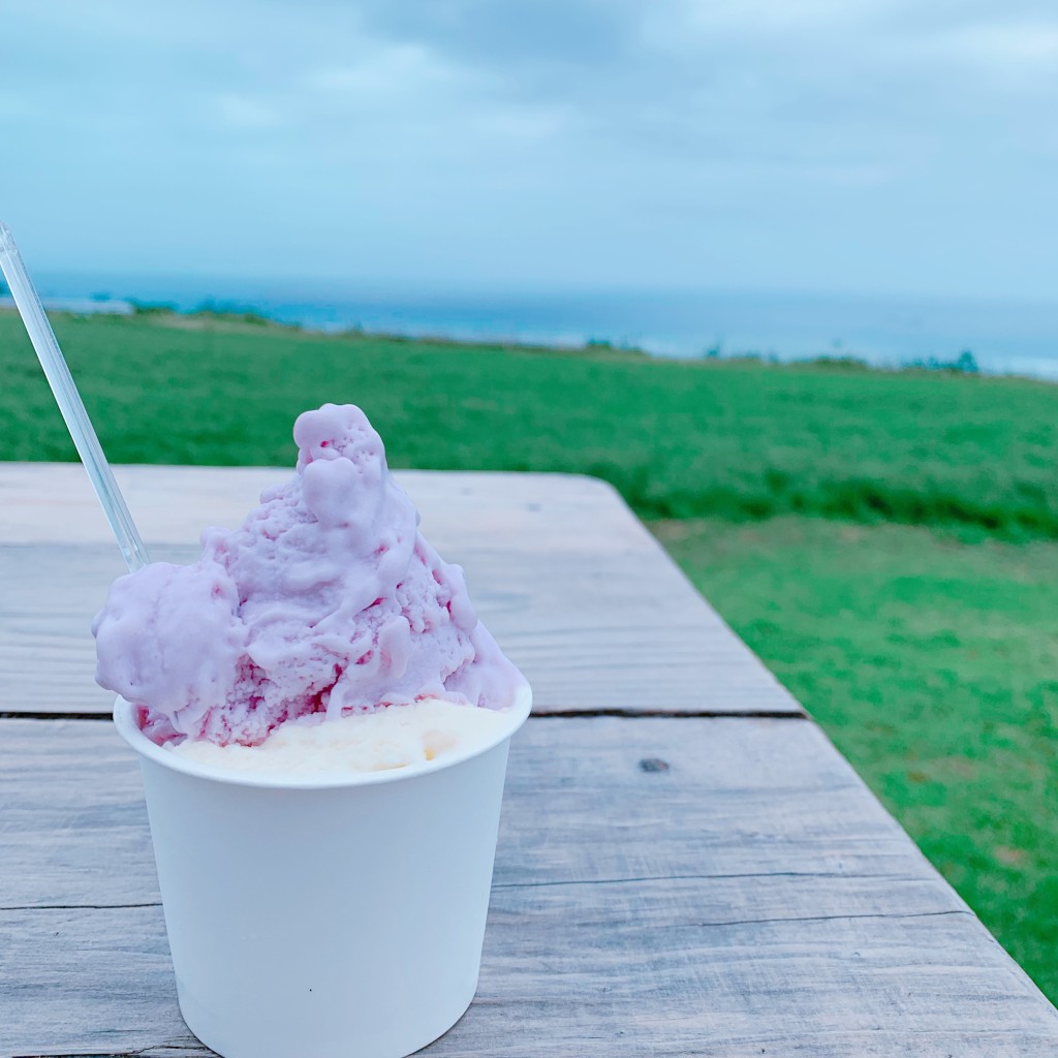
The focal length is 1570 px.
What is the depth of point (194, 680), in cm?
33.2
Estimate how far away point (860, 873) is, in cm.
40.9
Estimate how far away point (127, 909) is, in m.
0.383
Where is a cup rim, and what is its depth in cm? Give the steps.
Position in the image: (325, 778)
Edges: (145, 758), (520, 727)
Size in pixels = sqrt((520 - 145)**2 + (758 - 727)**2) = 376 px
Real size ~ 7.8 cm
Depth = focal length * real size / size in pixels = 1570 * 7.8 / 376 = 32.6 cm
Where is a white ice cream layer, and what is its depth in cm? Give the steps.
Position in the image: (356, 740)
Edges: (169, 749), (509, 720)
Size in pixels = sqrt((509 - 169)**2 + (749 - 720)**2) = 341 px
Real size ~ 7.3 cm
Depth = focal length * real size / size in pixels = 1570 * 7.3 / 341 = 33.6 cm
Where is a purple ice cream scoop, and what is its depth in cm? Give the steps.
Position in the image: (302, 608)
Edges: (98, 667), (457, 566)
Size in pixels = sqrt((457 - 98)**2 + (667 - 566)**2) = 373 px
Real size ~ 8.3 cm
Depth = focal length * real size / size in pixels = 1570 * 8.3 / 373 = 34.9 cm
